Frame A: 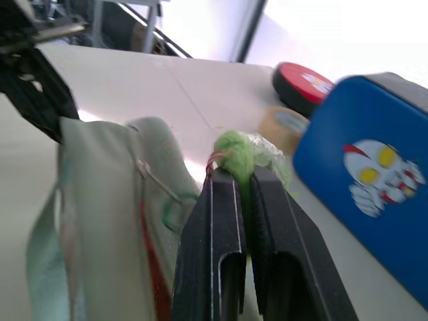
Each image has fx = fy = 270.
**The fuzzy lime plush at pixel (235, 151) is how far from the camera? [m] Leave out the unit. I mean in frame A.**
0.090

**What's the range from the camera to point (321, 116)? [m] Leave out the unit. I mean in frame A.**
0.375

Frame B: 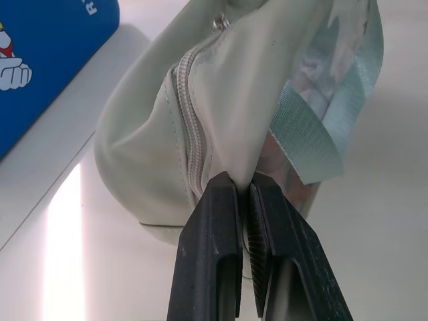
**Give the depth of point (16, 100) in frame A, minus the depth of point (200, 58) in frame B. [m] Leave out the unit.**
0.069

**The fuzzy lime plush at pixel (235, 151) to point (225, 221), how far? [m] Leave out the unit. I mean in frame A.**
0.032

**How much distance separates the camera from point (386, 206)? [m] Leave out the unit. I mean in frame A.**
0.324

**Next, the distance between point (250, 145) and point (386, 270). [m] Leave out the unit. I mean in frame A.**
0.357

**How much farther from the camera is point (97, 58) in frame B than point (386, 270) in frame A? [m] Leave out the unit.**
0.066

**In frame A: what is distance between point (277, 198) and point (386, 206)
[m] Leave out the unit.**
0.326

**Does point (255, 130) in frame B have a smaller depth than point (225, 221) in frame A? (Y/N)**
N

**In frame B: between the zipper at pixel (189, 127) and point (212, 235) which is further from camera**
zipper at pixel (189, 127)

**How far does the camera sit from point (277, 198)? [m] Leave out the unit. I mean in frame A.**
0.071

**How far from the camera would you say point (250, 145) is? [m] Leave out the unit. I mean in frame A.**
0.096

